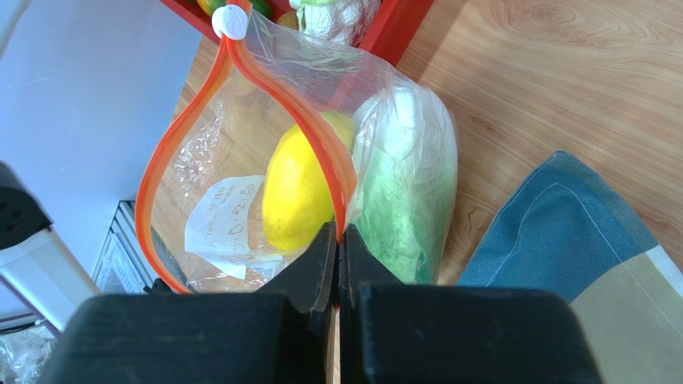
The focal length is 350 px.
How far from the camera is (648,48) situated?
9.92 inches

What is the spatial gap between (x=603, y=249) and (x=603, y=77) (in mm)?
146

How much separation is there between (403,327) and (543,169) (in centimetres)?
21.0

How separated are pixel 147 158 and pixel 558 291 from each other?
2.391ft

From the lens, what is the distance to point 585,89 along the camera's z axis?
27.3 centimetres

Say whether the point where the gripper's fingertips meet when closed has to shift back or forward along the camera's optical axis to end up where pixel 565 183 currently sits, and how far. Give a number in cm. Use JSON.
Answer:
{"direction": "forward", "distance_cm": 6.1}

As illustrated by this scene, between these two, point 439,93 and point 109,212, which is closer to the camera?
point 439,93

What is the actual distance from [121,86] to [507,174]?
605 mm

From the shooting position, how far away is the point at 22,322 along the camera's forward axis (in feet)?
2.353

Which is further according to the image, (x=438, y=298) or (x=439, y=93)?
(x=439, y=93)

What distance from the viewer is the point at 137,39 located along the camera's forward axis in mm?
545

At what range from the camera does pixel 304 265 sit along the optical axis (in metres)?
0.095

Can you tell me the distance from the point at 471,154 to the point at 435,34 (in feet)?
0.418

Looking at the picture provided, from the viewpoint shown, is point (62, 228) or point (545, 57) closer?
point (545, 57)

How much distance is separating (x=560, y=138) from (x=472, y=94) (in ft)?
0.277

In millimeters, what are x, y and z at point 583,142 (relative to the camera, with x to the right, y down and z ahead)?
(198, -39, 273)

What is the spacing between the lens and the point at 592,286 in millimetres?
200

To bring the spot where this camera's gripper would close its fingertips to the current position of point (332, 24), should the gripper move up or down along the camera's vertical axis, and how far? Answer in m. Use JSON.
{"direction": "up", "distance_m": 0.169}

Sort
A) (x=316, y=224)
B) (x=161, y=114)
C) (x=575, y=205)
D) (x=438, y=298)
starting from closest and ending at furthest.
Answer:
(x=438, y=298) → (x=316, y=224) → (x=575, y=205) → (x=161, y=114)

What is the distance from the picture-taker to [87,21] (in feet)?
1.619

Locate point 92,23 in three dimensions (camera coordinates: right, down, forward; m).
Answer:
(-0.359, -0.245, 0.499)

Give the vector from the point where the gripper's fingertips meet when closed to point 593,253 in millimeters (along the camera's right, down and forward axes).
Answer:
(155, 21, 56)

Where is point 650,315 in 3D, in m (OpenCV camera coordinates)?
(0.180, 0.072, 0.196)

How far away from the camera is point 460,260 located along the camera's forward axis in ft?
1.069

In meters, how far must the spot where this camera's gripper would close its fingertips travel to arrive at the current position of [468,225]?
0.213

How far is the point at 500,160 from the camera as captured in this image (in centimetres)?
30.7

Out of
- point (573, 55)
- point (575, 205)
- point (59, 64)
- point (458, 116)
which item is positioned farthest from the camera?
point (59, 64)
